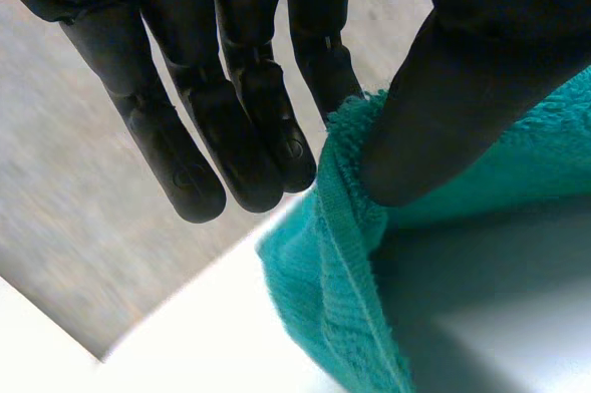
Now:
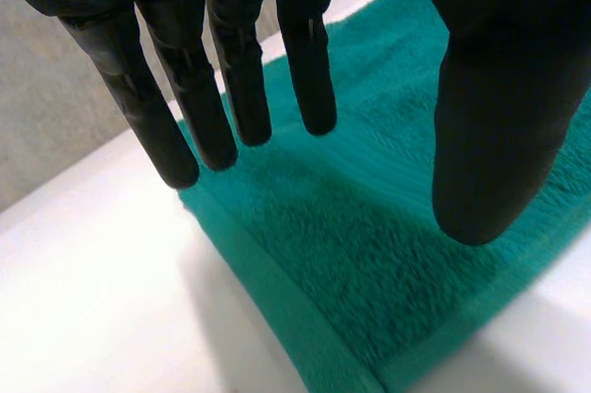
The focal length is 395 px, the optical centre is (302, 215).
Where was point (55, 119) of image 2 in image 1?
[174, 242]
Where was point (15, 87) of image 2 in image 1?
[141, 218]
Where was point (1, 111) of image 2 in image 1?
[129, 241]
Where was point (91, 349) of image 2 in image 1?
out of view
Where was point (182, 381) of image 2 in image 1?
out of view
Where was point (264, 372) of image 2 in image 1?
out of view
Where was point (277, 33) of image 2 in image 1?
hidden
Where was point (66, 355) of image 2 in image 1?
out of view
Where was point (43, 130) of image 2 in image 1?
[163, 253]
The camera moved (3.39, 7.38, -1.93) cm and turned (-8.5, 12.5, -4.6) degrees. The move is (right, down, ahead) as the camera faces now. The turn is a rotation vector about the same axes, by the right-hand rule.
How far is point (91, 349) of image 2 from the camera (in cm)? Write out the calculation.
Match in image 1: out of view, so can't triangulate
Depth ≈ 18.9 cm
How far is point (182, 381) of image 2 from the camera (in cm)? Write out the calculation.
Match in image 1: out of view, so can't triangulate
Depth ≈ 14.5 cm
